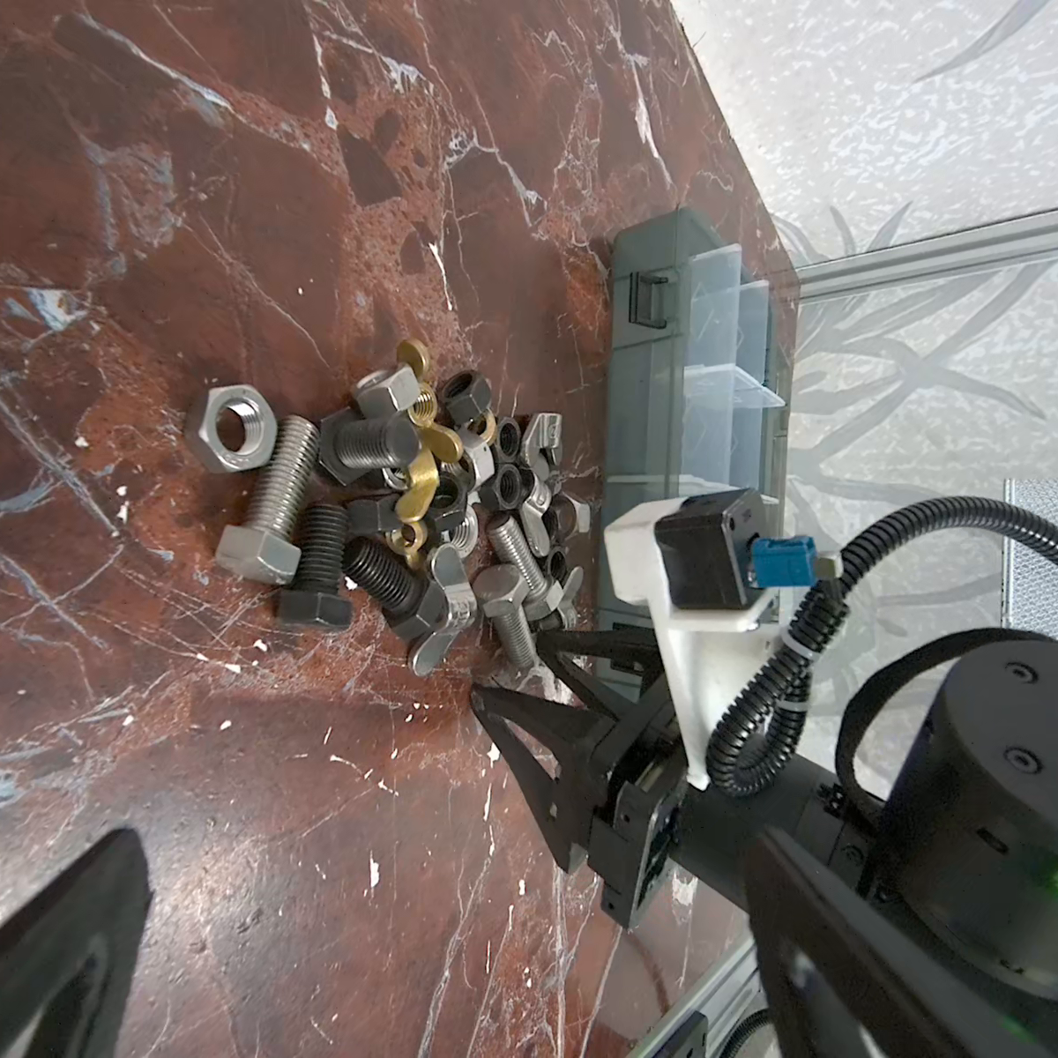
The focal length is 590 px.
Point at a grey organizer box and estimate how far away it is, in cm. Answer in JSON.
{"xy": [661, 453], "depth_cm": 34.5}
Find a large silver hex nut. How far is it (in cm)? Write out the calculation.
Location: (227, 398)
Endpoints: (185, 428), (276, 428)
Size in pixels = 276 - 185 = 91 px
True size: about 2.7 cm
Depth = focal length * true size / size in pixels = 590 * 2.7 / 91 = 17.5 cm
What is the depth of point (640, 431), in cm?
35.4
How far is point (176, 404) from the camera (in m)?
0.178
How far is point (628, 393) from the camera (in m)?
0.360
